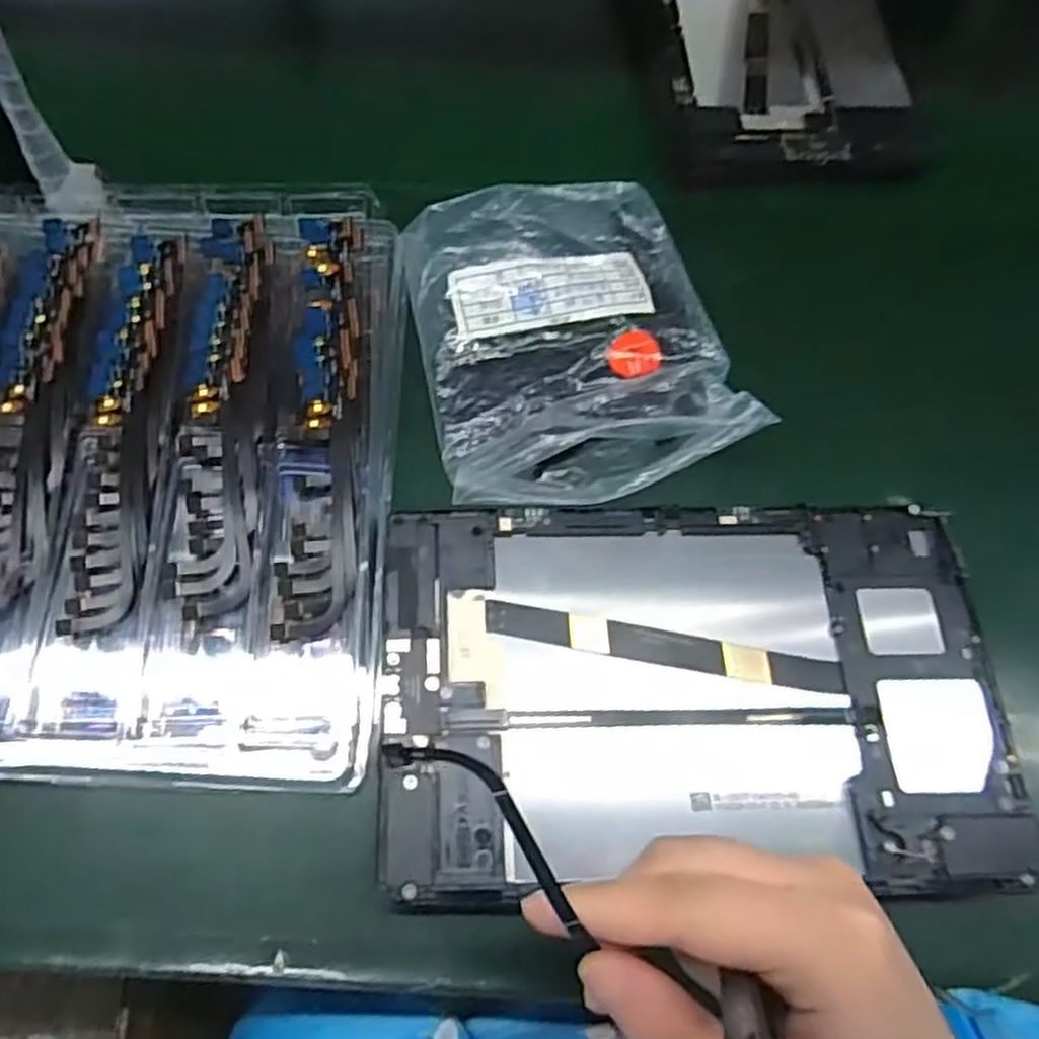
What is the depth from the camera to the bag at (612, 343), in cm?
36.6
